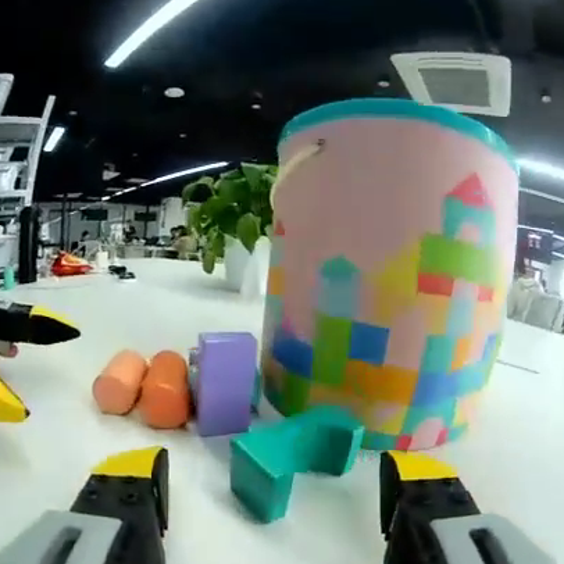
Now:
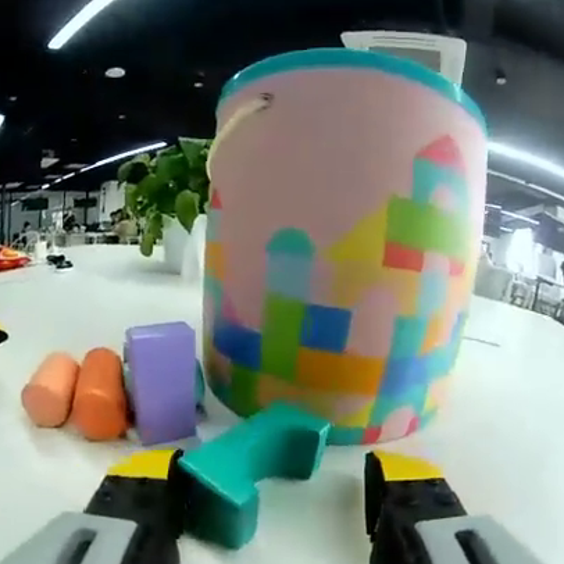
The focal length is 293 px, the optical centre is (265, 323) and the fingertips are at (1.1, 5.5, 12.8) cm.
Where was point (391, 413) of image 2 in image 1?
[421, 422]
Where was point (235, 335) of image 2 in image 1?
[291, 347]
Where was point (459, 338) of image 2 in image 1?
[491, 359]
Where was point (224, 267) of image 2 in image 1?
[283, 287]
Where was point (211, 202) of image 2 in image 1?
[275, 230]
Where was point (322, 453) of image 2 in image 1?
[356, 453]
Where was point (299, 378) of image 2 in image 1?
[343, 386]
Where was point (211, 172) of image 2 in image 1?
[274, 204]
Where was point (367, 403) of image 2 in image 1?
[400, 412]
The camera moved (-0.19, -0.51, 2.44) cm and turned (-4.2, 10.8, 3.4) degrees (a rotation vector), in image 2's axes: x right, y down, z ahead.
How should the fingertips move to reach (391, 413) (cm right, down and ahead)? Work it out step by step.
Same point in image 1: (421, 422)
Lens distortion: too large to triangulate
Depth ≈ 13.8 cm
Right of the camera ≈ 6.6 cm
Down from the camera ≈ 4.7 cm
From the fingertips = (right, down, depth) − fingertips = (6.6, 4.7, 13.8) − (1.1, 5.5, 12.8) = (5.5, -0.8, 1.0) cm
If I closed now, would that point be between the fingertips? no
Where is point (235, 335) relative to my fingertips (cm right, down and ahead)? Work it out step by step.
Same point in image 1: (291, 347)
Lens distortion: small
Without the rotation = (291, 347) rotated by (4.2, -10.8, -3.4) degrees = (236, 325)
Disparity in y = 325 − 335 = -10 px
Pixels from centre = 325 − 323 = 2 px
Depth = (focal length × move down − pixels from centre × move ahead) / disparity = (293 × (-0.51) − 2 × 2.44) / (-10) = (-149.43 − 4.88) / (-10) = -154.31 / (-10) = 15.4 cm
Right of the camera = (x − centre x) × depth / focal length = (235 − 265) × 15.4 / 293 = -1.6 cm
Down from the camera = (y − centre y) × depth / focal length = (335 − 323) × 15.4 / 293 = 0.6 cm
From the fingertips = (right, down, depth) − fingertips = (-1.6, 0.6, 15.4) − (1.1, 5.5, 12.8) = (-2.7, -4.9, 2.6) cm
If I closed now, would that point be between the fingertips? no
